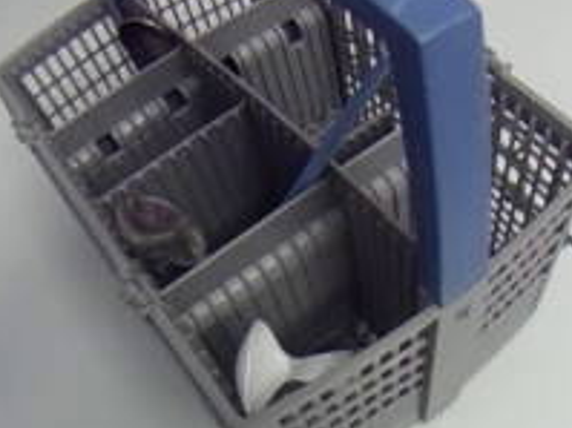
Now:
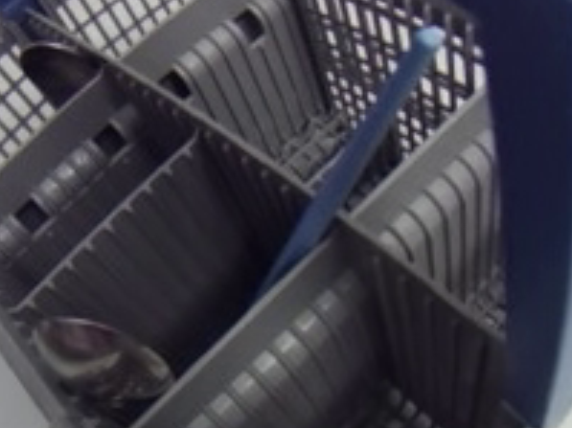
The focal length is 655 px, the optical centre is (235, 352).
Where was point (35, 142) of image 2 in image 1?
[120, 92]
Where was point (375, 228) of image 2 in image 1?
[357, 180]
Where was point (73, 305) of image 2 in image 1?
[135, 209]
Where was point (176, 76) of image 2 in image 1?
[232, 60]
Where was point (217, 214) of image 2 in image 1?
[247, 163]
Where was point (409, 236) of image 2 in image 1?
[382, 192]
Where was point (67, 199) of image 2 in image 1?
[136, 138]
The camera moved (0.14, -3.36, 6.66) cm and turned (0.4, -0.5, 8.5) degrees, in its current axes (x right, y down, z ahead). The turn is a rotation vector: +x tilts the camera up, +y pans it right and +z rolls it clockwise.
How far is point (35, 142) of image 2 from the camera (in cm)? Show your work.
In image 1: (120, 92)
Lens distortion: too large to triangulate
Depth ~ 19.2 cm
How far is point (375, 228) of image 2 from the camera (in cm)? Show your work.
In image 1: (357, 180)
Lens distortion: too large to triangulate
Depth ~ 15.2 cm
